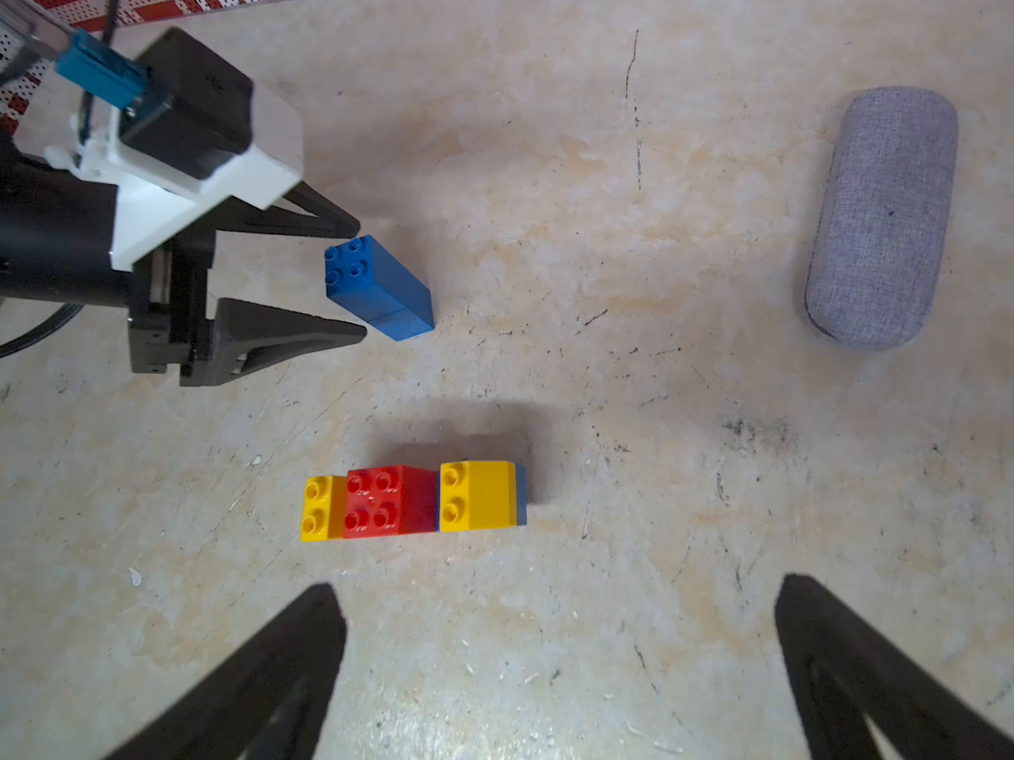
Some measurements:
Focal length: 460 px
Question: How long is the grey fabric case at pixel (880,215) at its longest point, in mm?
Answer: 162 mm.

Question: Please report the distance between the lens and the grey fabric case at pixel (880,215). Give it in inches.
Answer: 10.1 in.

